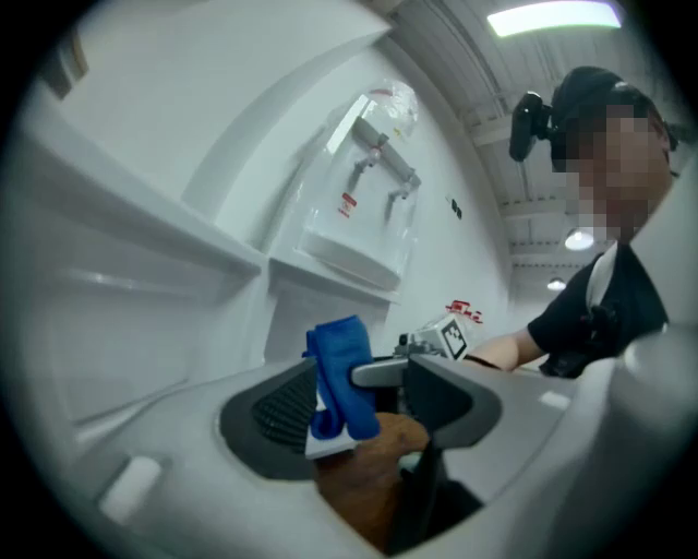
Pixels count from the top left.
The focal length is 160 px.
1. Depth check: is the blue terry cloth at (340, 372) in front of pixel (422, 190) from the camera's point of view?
yes
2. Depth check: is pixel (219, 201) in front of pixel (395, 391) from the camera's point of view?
no
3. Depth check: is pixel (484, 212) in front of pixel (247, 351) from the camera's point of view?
no
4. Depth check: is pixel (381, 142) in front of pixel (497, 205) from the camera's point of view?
yes
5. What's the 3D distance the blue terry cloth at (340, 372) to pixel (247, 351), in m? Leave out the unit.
0.142
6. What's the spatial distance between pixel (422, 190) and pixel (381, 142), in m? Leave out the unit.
0.199
